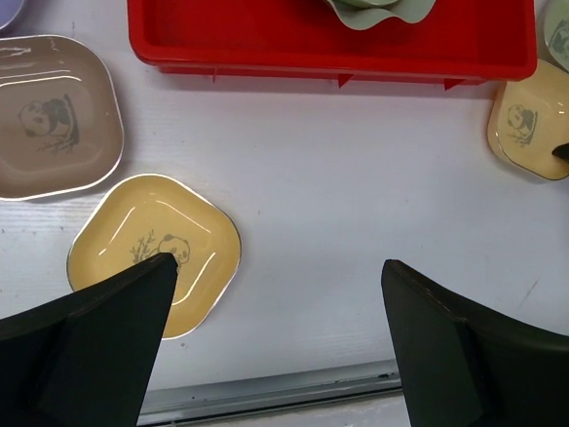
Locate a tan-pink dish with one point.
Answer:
(44, 115)

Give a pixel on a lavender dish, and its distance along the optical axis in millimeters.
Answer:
(0,3), 368 millimeters

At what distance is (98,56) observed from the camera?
393 mm

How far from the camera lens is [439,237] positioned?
0.481 metres

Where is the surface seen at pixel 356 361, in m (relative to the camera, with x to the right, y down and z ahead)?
(0.086, 0.177, 0.451)

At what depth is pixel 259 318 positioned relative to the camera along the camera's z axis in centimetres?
42.5

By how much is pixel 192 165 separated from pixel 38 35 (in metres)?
0.179

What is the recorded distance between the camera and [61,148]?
381 mm

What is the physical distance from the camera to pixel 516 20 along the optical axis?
17.32 inches

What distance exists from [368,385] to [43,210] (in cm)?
40.7

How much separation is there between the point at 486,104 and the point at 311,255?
1.026 ft

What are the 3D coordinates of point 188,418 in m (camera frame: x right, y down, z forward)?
(-0.106, 0.226, 0.417)

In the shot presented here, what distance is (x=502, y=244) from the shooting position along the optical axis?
0.503 meters

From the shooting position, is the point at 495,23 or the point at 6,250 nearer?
the point at 6,250

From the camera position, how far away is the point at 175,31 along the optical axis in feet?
1.337

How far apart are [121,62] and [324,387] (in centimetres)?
42.4

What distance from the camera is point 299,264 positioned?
43.7cm

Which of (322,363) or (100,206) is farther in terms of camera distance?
(322,363)

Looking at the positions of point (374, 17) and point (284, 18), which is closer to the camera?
point (374, 17)
